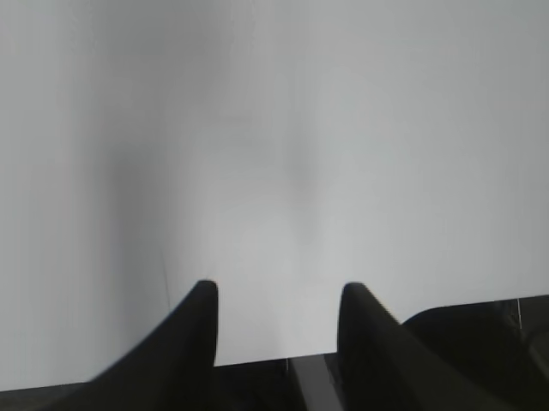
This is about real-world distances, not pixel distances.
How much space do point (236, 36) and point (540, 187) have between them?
0.25 m

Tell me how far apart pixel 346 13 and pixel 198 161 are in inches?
5.85

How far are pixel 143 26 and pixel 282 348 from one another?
25.3 cm

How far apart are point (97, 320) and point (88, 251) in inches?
2.03

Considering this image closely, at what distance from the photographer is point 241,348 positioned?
1.040ft

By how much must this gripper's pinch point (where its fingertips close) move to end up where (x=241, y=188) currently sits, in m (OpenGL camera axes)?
(-0.026, 0.034, -0.187)

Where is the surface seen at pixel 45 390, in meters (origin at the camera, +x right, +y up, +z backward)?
(-0.171, -0.149, -0.316)

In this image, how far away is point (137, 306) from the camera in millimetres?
311

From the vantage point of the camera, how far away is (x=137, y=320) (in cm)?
31.2

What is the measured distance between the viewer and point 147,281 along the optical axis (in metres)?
0.31

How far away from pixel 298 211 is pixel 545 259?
18.9cm

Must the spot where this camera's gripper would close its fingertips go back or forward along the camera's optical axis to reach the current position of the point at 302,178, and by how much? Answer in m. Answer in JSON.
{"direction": "forward", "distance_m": 0.188}

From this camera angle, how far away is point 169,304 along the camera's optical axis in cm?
31.3

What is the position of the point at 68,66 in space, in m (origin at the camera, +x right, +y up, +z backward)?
(-0.143, 0.087, -0.296)

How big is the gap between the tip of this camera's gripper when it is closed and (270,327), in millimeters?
208

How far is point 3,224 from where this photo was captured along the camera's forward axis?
303 mm

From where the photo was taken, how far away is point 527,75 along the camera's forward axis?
308 mm

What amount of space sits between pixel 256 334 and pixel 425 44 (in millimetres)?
245

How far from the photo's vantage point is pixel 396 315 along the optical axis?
0.32 metres

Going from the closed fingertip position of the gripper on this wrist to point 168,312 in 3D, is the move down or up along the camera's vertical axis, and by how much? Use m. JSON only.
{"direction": "down", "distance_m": 0.058}

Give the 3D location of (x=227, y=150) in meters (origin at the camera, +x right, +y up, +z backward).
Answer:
(-0.034, 0.030, -0.305)

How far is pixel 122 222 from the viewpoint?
12.05 inches
